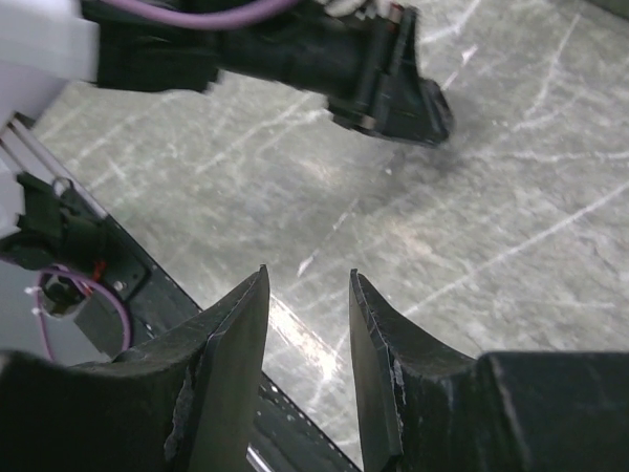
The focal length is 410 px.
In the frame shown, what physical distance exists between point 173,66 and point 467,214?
0.303 m

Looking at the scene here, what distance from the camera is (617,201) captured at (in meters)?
0.378

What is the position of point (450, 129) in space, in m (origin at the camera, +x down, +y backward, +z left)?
(-0.099, -0.380, -0.127)

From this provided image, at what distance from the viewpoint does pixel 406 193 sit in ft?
1.449

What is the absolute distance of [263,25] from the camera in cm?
28.0

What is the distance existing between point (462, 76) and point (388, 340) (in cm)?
44.6

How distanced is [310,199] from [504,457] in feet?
1.469

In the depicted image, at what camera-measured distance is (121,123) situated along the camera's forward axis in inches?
23.36

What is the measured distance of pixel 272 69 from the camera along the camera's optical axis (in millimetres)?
302

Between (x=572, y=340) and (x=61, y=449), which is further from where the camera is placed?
(x=572, y=340)

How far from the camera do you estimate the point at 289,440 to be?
0.417 metres

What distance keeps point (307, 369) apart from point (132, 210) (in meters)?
0.315

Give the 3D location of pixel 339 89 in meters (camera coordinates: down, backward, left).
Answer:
(-0.116, -0.325, -0.020)

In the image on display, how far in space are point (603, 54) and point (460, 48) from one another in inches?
5.60

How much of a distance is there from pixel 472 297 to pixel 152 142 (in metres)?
0.453

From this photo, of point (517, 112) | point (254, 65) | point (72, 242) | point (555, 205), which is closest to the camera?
point (254, 65)

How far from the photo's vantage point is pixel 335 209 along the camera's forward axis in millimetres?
462

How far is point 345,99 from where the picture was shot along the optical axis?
33.9 centimetres

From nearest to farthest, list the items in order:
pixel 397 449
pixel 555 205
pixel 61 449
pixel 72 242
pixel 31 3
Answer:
pixel 61 449, pixel 397 449, pixel 31 3, pixel 555 205, pixel 72 242

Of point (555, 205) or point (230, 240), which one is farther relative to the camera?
point (230, 240)

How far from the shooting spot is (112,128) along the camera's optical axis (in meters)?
0.596

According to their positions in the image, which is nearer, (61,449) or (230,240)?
(61,449)

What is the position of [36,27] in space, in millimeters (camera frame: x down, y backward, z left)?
(-114, -225, 153)
